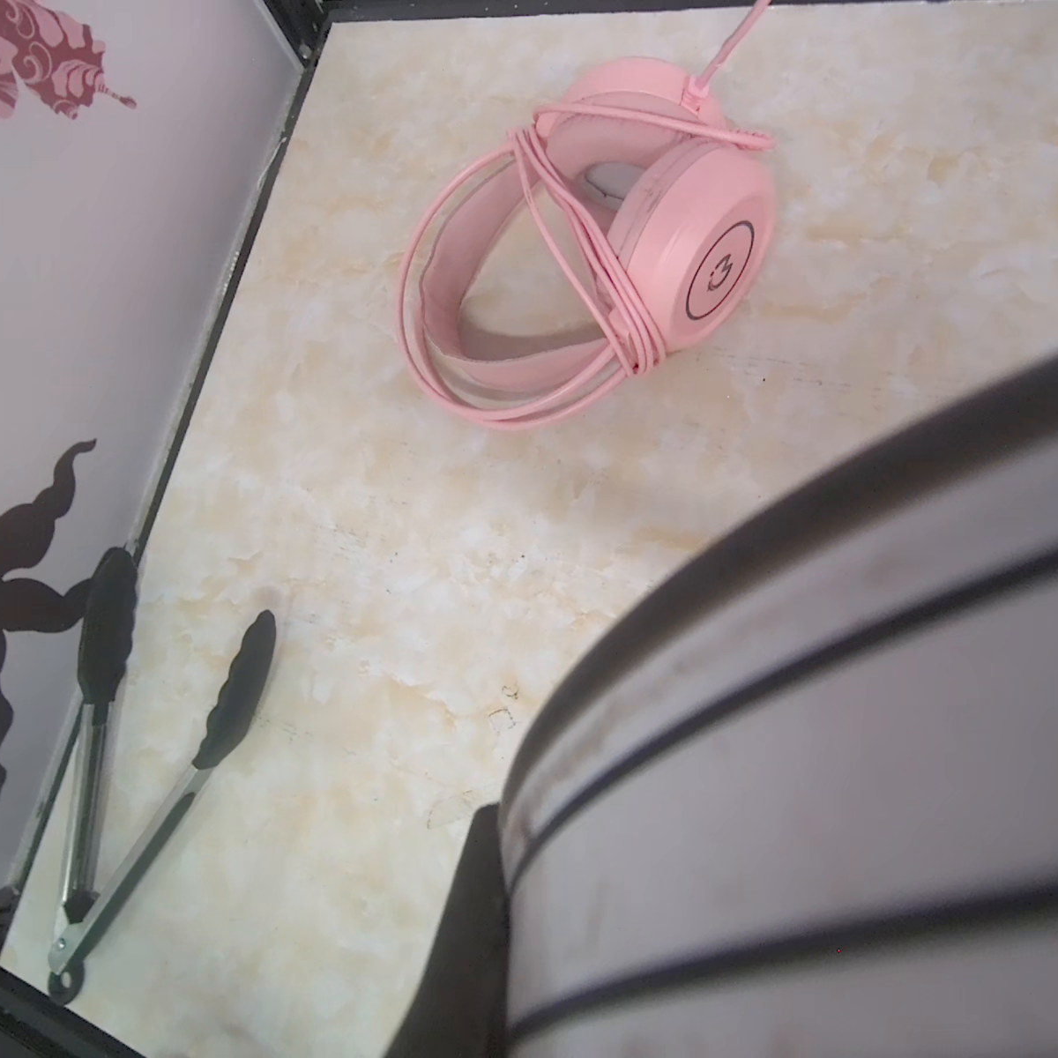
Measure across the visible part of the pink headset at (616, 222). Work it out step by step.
Real size ~ 24.6 cm
Edge pixels: (403, 347), (765, 136)
Size in the image = sqrt((765 - 403)**2 + (347 - 136)**2) = 419 px
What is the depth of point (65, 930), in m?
0.355
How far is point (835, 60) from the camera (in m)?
0.389
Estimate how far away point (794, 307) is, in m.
0.356
